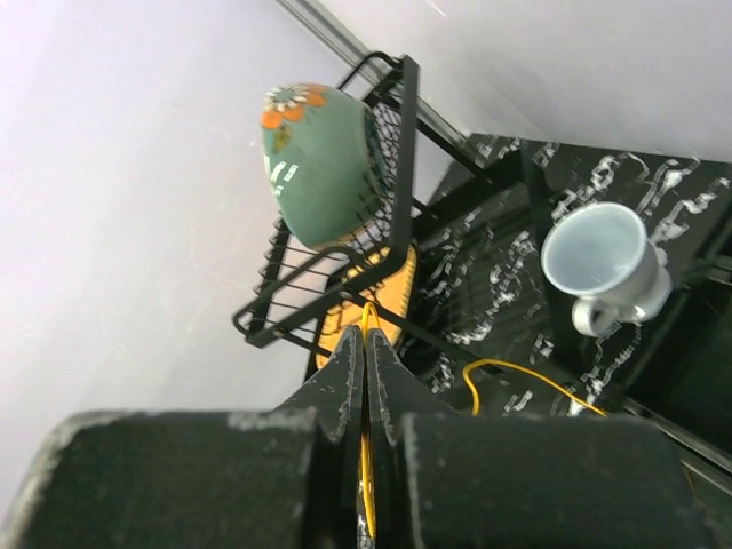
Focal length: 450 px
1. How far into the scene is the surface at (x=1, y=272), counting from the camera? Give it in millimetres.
574 mm.
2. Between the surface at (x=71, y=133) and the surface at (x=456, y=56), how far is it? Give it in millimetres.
482 mm.
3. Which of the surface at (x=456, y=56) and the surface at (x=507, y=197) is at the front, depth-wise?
The surface at (x=456, y=56).
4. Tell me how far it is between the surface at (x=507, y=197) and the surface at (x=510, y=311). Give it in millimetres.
172 mm.
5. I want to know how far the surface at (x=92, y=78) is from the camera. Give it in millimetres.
543 mm.
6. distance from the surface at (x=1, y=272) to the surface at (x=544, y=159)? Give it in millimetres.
724 mm.
